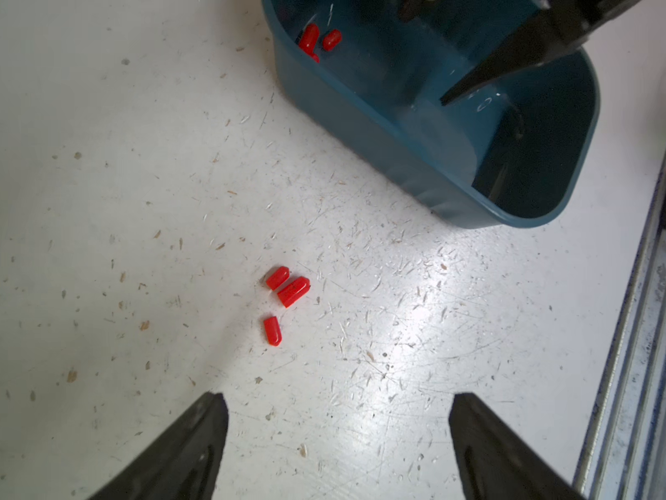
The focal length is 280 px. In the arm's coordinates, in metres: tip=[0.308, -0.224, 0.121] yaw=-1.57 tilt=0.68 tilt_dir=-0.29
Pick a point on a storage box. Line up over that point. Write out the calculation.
Storage box: at (374, 125)
Spot straight below the gripper: (305, 350)
Offset right in the image ≈ 0.035 m
Offset up in the image ≈ 0.135 m
Image right, in the arm's axes = (cos(yaw), sin(yaw)) = (cos(-1.57), sin(-1.57)) = (0.001, -1.000)
Image up, in the arm's axes = (-sin(yaw), cos(yaw)) = (1.000, 0.001)
Move = offset right × image right + offset up × image up = 0.035 × (0.001, -1.000) + 0.135 × (1.000, 0.001) = (0.135, -0.035) m
Target = tip + move = (0.308, -0.224) + (0.135, -0.035) = (0.443, -0.259) m
Length of the move = √(0.135² + (-0.035)²) = 0.139 m
Lined up before the move (within 0.02 m)? 0.139 ≥ 0.02, so no
